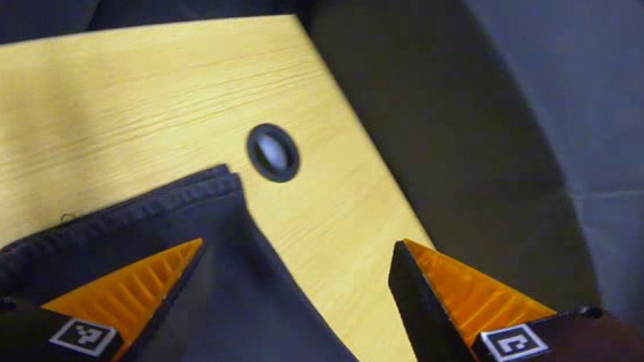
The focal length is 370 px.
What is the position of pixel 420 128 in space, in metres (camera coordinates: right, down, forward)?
(0.099, -0.057, 0.352)

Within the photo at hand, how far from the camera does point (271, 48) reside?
1.148 feet

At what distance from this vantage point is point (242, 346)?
212 millimetres

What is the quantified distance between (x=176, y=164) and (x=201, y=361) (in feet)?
0.48

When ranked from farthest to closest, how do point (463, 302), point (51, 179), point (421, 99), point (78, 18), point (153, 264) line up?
point (78, 18) → point (421, 99) → point (51, 179) → point (153, 264) → point (463, 302)

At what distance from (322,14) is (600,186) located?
34.5cm

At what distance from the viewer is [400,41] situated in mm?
311

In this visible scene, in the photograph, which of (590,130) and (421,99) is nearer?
(590,130)

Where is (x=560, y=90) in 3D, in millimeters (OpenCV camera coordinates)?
(193, -71, 242)

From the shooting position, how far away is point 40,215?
0.524 feet

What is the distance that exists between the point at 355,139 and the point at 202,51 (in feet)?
0.63

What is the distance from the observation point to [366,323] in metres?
0.31

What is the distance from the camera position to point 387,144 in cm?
39.4

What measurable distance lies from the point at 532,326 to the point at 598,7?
26.4cm

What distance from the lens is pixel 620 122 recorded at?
224 millimetres

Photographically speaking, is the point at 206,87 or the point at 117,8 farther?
the point at 117,8

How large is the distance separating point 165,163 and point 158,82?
0.07m

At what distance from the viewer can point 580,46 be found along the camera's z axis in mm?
214

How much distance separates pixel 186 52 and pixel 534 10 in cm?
28.5

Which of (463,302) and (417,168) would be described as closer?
(463,302)

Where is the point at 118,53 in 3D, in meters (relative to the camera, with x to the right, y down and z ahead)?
(-0.150, -0.098, 0.223)

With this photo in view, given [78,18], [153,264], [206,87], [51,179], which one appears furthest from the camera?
[78,18]

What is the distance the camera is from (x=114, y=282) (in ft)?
0.35
